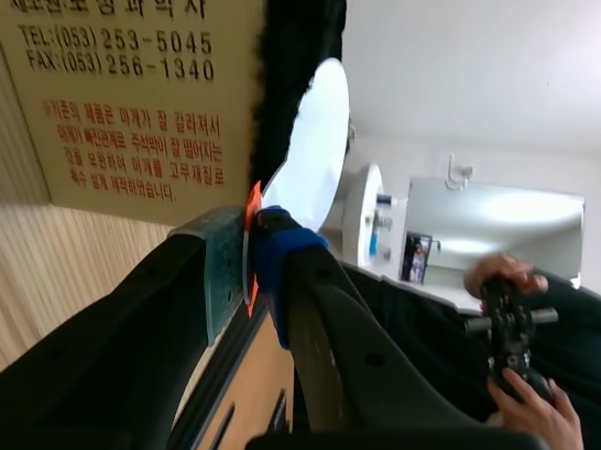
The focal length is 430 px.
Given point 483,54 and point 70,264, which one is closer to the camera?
point 70,264

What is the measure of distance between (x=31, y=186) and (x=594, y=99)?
1.994 m

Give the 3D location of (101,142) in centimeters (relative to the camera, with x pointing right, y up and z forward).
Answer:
(-7.3, 3.0, 15.4)

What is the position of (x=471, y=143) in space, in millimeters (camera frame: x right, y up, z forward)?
(902, 431, 2273)

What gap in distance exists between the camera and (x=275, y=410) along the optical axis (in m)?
0.652

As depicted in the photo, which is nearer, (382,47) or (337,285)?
(337,285)

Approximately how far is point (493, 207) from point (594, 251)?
0.525 m

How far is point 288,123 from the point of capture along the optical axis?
0.130 m

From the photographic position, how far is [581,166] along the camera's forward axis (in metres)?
2.148

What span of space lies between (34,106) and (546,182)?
2449 millimetres

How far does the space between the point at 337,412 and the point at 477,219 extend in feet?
8.904

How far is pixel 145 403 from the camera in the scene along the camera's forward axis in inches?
2.84

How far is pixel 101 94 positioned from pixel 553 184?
2.448 meters

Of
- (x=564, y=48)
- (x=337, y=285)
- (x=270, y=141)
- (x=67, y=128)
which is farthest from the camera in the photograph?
(x=564, y=48)

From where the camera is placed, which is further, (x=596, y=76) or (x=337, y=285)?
(x=596, y=76)

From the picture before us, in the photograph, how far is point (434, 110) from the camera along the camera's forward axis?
2001mm

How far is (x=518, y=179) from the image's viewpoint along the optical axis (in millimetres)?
2234

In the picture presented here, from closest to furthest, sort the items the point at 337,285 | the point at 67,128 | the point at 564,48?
the point at 337,285
the point at 67,128
the point at 564,48

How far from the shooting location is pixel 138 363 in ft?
0.231

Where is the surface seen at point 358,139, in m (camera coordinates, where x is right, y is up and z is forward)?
(0.332, 0.496, 2.485)

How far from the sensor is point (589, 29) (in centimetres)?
131.2

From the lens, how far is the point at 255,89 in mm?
124

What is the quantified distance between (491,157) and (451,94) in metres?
0.608
